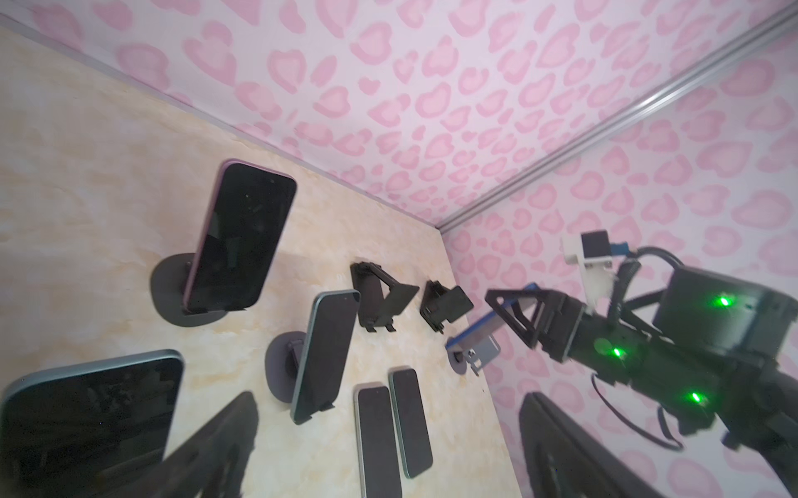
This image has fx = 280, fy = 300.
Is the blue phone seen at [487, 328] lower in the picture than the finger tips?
No.
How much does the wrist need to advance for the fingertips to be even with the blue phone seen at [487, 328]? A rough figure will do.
Looks like 23 centimeters.
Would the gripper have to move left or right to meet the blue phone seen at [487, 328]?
I'd say right.
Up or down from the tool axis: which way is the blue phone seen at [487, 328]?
The gripper should go down.
